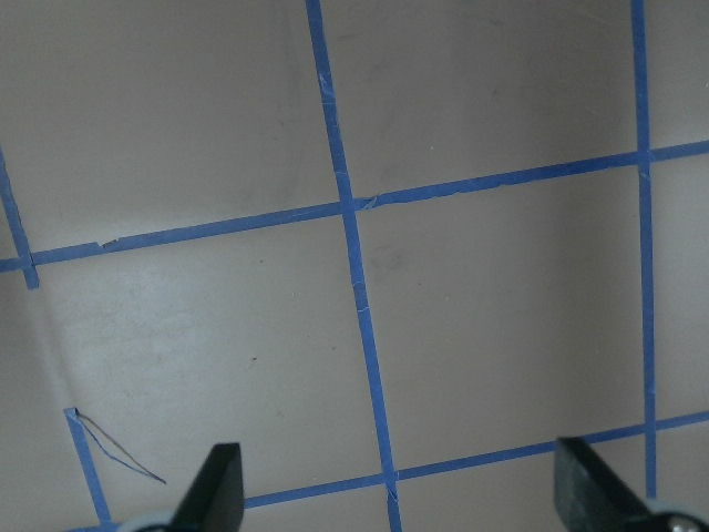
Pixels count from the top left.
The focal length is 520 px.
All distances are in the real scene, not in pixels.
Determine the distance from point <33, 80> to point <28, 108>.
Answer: I get 20 mm.
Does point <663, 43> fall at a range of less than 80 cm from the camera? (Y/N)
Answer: Y
